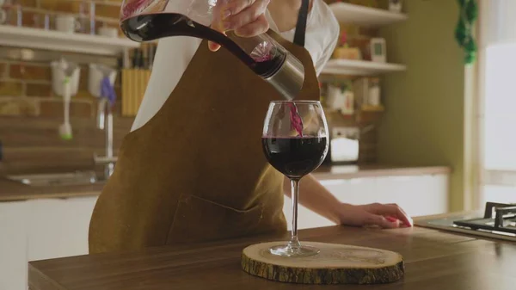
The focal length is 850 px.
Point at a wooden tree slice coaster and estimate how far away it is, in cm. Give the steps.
Location: (324, 264)
Edges: (242, 262), (403, 268)
Apparent size = √((403 - 242)² + (268 - 262)²) = 161 px
Physical size ≈ 21.8 cm
Depth = focal length · physical size / apparent size = 850 · 21.8 / 161 = 115.1 cm
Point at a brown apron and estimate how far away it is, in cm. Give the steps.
Location: (198, 161)
Edges: (95, 252), (299, 47)
Apparent size = √((299 - 95)² + (252 - 47)²) = 289 px
Physical size ≈ 51.2 cm
Depth = focal length · physical size / apparent size = 850 · 51.2 / 289 = 150.6 cm
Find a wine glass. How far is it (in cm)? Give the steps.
Location: (294, 152)
Edges: (294, 256), (296, 101)
Apparent size = √((296 - 294)² + (256 - 101)²) = 155 px
Physical size ≈ 22.0 cm
Depth = focal length · physical size / apparent size = 850 · 22.0 / 155 = 120.6 cm
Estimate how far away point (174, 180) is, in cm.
148.2
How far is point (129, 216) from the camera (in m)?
1.511
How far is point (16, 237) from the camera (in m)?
2.101
